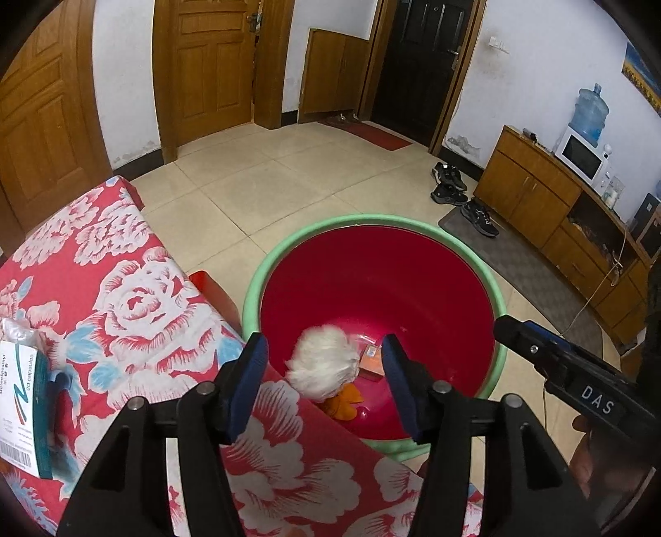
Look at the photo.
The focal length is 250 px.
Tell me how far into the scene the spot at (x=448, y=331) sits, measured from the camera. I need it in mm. Close to 298 mm.
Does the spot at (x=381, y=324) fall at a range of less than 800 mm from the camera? yes
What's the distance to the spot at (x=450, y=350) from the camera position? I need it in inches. It's 11.5 in away.
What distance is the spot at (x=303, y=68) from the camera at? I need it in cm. Around 152.5 cm.
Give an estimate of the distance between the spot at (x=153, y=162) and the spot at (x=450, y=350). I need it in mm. Around 1780 mm, point to point.
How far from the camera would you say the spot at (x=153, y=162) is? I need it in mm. Somewhere near 1235 mm.
